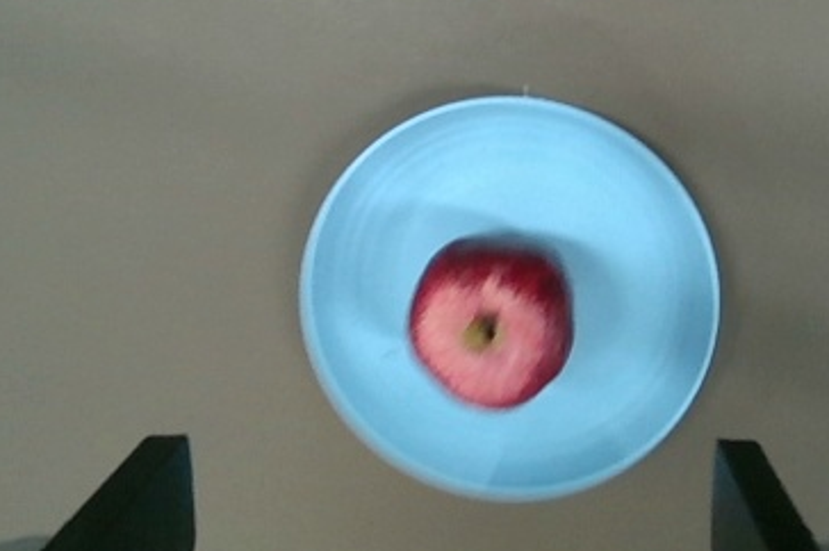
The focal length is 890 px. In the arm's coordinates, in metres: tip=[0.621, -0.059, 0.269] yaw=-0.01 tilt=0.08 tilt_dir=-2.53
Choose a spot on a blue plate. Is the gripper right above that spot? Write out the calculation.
Blue plate: at (538, 169)
Going straight down, the gripper lands at: (523, 211)
Gap right in the picture ≈ 0.008 m
Gap up in the picture ≈ 0.021 m
Picture right, in the arm's axes = (cos(yaw), sin(yaw)) = (cos(-0.01), sin(-0.01)) = (1.000, -0.010)
Picture up, in the arm's axes = (-sin(yaw), cos(yaw)) = (0.010, 1.000)
Move = gap right × picture right + gap up × picture up = 0.008 × (1.000, -0.010) + 0.021 × (0.010, 1.000) = (0.008, 0.021) m
New position = tip + move = (0.621, -0.059) + (0.008, 0.021) = (0.629, -0.038) m
Length of the move = √(0.008² + 0.021²) = 0.022 m
Lined up (within 0.02 m)? 0.022 ≥ 0.02, so no
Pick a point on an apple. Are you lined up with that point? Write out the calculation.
Apple: at (493, 297)
Going straight down, the gripper lands at: (523, 211)
Gap right in the picture ≈ -0.009 m
Gap up in the picture ≈ -0.019 m
Picture right, in the arm's axes = (cos(yaw), sin(yaw)) = (cos(-0.01), sin(-0.01)) = (1.000, -0.010)
Picture up, in the arm's axes = (-sin(yaw), cos(yaw)) = (0.010, 1.000)
Move = gap right × picture right + gap up × picture up = -0.009 × (1.000, -0.010) + (-0.019) × (0.010, 1.000) = (-0.009, -0.019) m
New position = tip + move = (0.621, -0.059) + (-0.009, -0.019) = (0.612, -0.078) m
Length of the move = √((-0.009)² + (-0.019)²) = 0.021 m
Lined up (within 0.02 m)? 0.021 ≥ 0.02, so no
